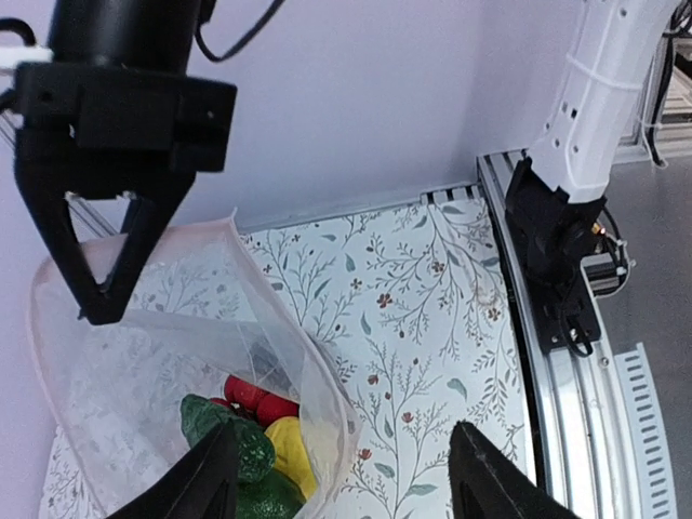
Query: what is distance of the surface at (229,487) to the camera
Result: 3.3 in
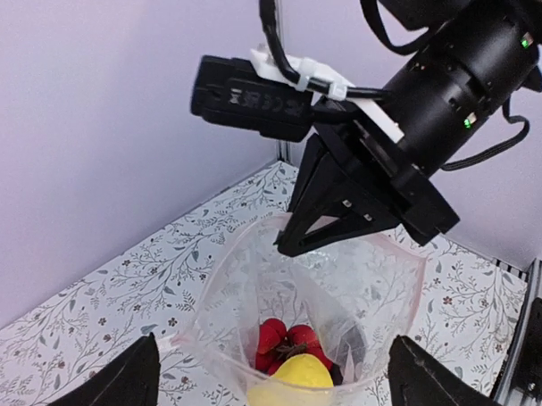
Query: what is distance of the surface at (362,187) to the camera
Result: 5.8 in
